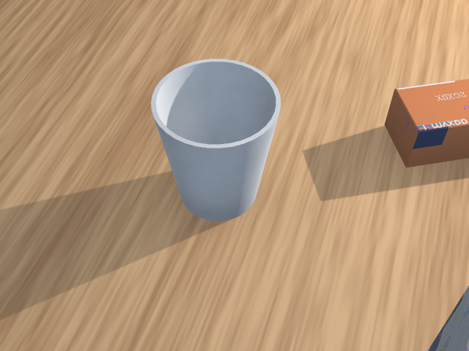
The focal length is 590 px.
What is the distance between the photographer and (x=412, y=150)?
0.436 metres

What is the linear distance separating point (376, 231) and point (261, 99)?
12.3 cm

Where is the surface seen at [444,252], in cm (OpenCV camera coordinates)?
(14.3, 5.3, 40.4)

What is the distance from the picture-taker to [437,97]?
443 mm

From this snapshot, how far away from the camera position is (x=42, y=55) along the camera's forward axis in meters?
0.536

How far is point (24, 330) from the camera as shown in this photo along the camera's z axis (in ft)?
1.202

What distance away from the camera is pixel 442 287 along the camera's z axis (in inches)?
15.22

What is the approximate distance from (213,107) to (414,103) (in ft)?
0.492

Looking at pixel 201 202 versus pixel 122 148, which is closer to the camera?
pixel 201 202

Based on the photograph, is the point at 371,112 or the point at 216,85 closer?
the point at 216,85

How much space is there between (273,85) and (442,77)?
21.4cm

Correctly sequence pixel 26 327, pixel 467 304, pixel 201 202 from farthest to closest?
pixel 201 202, pixel 26 327, pixel 467 304

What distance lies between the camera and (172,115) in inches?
15.68

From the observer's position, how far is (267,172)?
1.471ft

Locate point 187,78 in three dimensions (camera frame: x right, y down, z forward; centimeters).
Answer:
(-3.1, -6.5, 39.4)

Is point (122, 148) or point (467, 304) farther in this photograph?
point (122, 148)

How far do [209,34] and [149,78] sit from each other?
8.1 centimetres

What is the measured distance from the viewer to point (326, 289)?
38.5 centimetres

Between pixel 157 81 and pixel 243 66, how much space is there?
0.145 metres

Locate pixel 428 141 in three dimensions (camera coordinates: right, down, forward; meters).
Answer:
(0.141, -0.025, 0.431)

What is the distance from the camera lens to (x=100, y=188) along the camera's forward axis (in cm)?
43.8

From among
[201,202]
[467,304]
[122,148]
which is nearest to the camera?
[467,304]

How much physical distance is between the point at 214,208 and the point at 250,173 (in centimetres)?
4.2
